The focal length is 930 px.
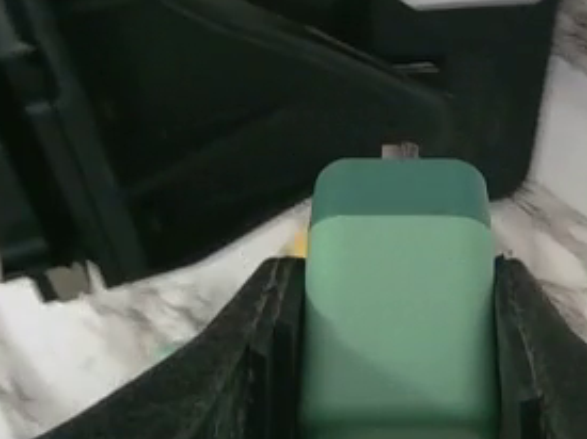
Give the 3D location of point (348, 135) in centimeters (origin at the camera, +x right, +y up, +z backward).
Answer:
(1.3, 1.9, -21.3)

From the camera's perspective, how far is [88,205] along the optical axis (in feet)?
0.619

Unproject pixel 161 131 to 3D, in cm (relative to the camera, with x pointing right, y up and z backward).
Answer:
(-2.6, 1.8, -19.5)

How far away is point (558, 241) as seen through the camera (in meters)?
0.310

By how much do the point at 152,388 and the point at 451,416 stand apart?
1.65 inches

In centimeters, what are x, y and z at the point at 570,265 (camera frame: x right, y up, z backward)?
(9.5, -1.6, -30.8)

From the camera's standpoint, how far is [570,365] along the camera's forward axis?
0.095 meters

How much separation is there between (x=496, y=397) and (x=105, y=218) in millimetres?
97

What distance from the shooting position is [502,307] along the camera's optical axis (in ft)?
0.387

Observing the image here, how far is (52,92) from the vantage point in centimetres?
17.5

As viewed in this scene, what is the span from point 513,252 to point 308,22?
0.436ft

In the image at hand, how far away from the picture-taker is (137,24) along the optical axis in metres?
0.180

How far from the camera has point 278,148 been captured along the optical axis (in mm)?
207

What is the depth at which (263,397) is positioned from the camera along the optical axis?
111mm

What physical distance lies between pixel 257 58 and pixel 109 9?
0.032m

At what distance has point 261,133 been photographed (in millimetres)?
203

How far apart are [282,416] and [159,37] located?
0.088 m

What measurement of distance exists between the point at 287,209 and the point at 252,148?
0.019 m
